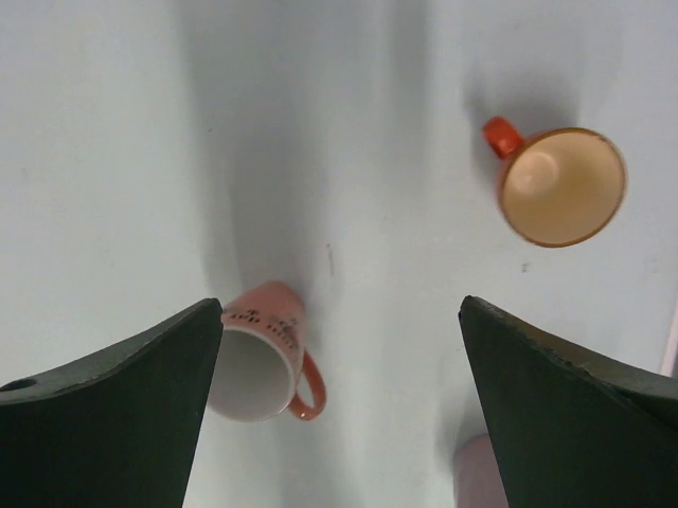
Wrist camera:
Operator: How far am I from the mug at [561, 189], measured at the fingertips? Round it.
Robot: The mug at [561, 189] is 7 inches away.
